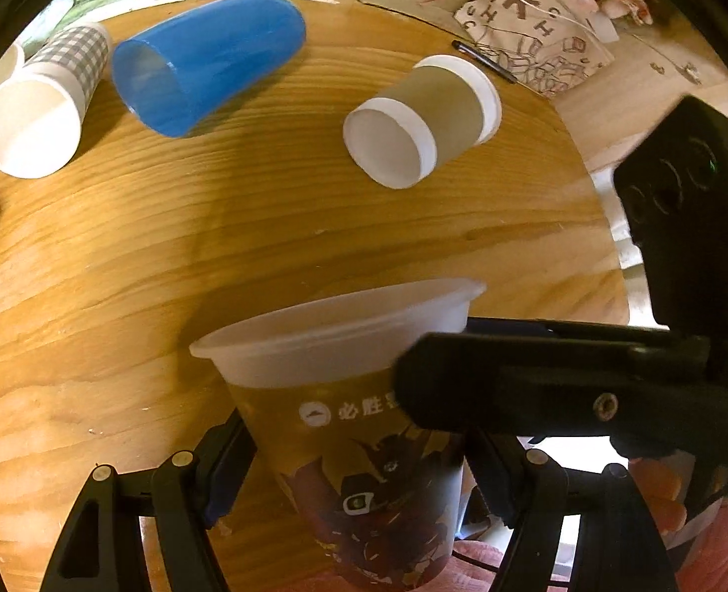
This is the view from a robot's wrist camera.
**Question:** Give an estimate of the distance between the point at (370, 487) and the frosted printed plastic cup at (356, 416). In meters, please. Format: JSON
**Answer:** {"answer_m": 0.022}

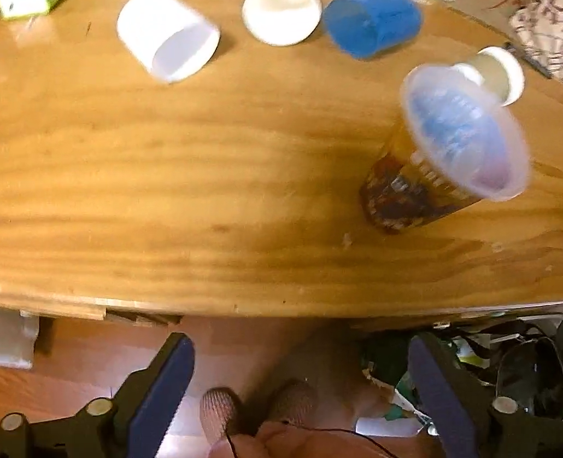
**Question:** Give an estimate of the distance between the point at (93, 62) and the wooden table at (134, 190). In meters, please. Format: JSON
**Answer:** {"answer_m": 0.161}

